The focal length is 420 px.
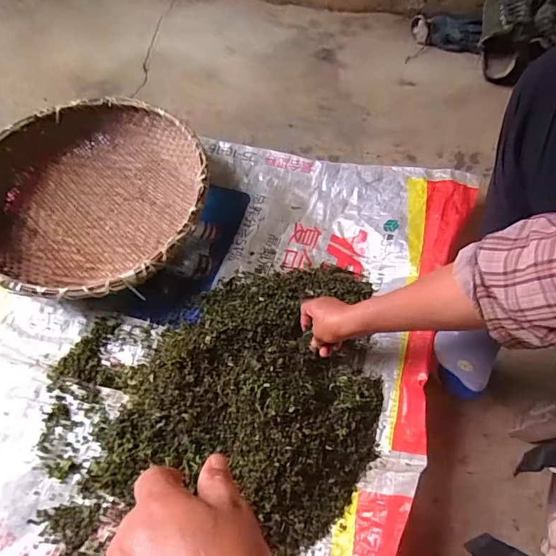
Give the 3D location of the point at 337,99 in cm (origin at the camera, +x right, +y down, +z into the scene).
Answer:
(14.9, -42.7, 105.7)

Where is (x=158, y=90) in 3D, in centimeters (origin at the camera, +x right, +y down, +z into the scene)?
(-26.6, -41.8, 102.0)

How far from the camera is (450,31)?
113.9 centimetres

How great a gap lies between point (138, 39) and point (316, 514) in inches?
51.09

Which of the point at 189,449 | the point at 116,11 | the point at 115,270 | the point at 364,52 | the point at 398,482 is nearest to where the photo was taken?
the point at 398,482

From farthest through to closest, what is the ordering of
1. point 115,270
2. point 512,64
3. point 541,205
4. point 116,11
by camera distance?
point 116,11 → point 512,64 → point 115,270 → point 541,205

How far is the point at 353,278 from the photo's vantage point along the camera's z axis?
0.791 meters

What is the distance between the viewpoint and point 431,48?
1.101m

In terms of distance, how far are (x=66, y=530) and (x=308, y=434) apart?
386 mm

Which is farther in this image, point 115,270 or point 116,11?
point 116,11

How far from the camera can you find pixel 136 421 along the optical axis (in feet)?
2.181

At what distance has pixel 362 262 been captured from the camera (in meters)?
0.808

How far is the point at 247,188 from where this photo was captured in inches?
36.52

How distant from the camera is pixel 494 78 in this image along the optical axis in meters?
1.026

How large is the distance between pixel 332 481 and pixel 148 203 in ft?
2.138

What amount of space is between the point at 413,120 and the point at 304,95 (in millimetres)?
272

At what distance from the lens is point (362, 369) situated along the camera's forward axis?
2.325ft

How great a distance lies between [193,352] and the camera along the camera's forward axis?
69.0cm

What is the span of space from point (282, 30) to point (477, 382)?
103.5 cm

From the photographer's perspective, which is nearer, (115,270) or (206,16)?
(115,270)

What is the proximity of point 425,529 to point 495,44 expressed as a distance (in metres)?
1.022

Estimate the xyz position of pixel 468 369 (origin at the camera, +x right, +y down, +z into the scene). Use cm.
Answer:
(28.5, 13.8, 60.5)

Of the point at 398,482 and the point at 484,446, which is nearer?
the point at 398,482
